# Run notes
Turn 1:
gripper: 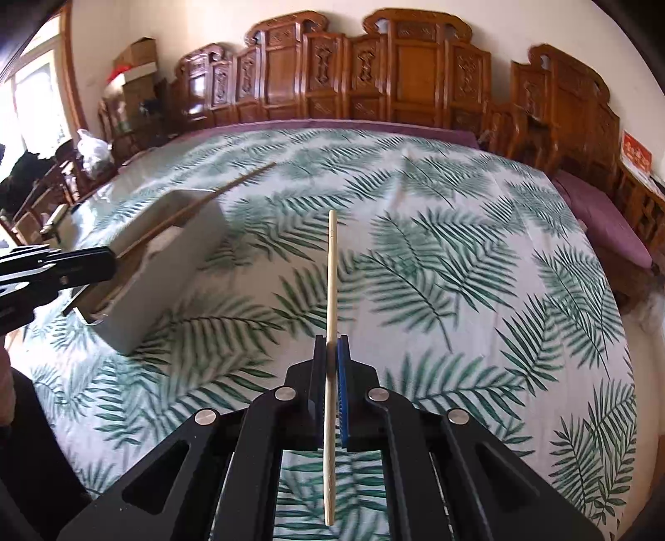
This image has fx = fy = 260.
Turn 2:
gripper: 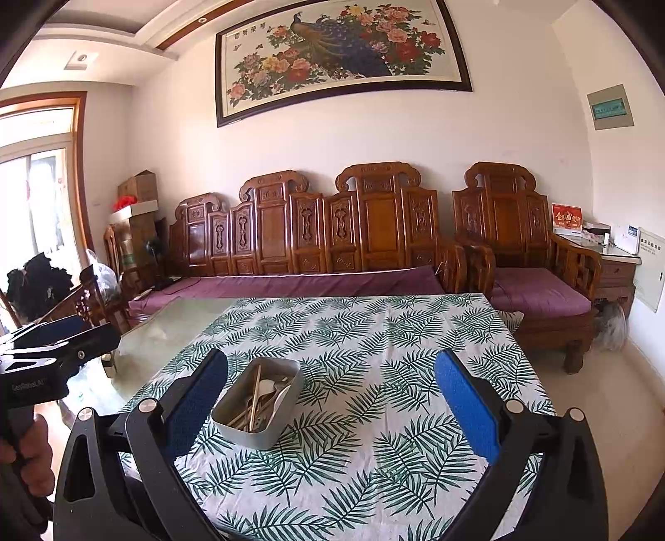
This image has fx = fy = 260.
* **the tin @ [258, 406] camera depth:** 449 mm
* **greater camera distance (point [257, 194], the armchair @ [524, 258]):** point [257, 194]
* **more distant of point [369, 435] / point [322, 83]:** point [322, 83]
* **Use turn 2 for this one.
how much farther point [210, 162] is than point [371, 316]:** 884 mm
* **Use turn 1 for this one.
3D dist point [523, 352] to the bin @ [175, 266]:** 332 mm
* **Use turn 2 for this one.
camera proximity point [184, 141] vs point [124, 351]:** point [124, 351]
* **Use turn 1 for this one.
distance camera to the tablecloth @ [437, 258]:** 244 mm
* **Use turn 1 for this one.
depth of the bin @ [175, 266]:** 221 mm
